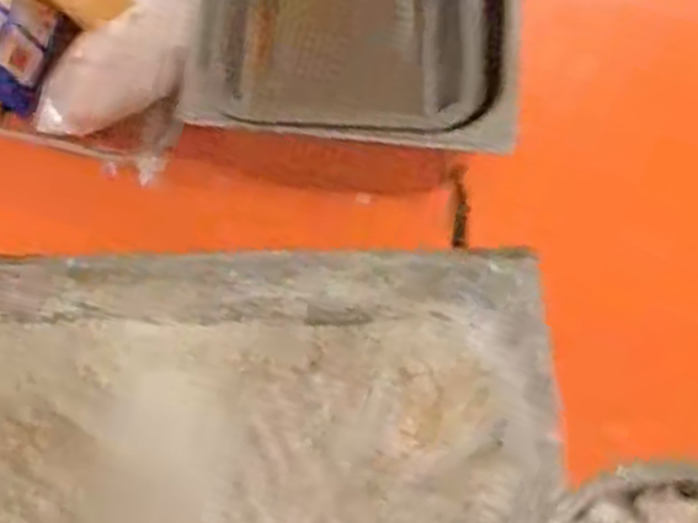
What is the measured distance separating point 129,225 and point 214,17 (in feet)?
1.585

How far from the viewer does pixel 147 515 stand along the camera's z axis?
2.488ft

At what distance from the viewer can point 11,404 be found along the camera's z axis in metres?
0.765

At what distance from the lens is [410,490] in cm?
78.6

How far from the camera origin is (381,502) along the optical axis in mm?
782

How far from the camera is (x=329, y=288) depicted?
750 mm

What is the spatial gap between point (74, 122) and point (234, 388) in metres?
0.284

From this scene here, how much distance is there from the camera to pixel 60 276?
710mm

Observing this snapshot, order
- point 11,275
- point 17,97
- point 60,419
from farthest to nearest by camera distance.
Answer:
point 17,97, point 60,419, point 11,275

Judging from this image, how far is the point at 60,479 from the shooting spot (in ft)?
2.491

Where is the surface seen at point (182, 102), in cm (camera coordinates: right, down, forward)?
(-13.4, -12.8, 75.9)

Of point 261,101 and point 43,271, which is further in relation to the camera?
point 261,101

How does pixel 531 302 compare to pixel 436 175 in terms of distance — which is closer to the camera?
pixel 531 302

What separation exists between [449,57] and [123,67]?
0.874 ft

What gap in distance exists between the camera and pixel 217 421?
782 mm

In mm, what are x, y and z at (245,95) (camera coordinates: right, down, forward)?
(-86, -136, 779)

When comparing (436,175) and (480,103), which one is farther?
(436,175)

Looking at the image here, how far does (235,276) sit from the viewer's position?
2.328ft

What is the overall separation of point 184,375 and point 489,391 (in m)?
0.254

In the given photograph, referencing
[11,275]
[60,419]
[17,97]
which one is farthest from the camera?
[17,97]

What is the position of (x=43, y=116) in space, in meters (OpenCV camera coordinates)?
(-0.280, -0.133, 0.850)

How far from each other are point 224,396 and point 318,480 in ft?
0.347
